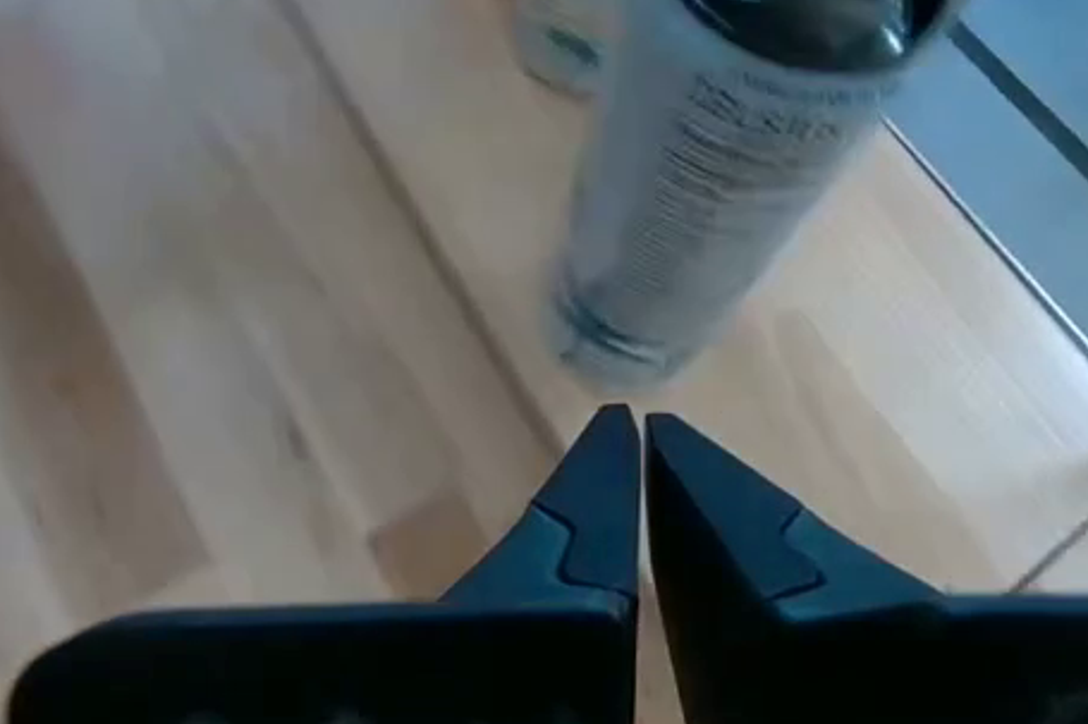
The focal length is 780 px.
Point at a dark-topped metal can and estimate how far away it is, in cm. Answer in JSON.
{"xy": [790, 5], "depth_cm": 12.5}
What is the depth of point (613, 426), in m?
0.10
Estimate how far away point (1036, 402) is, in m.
0.29
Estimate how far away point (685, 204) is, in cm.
16.5
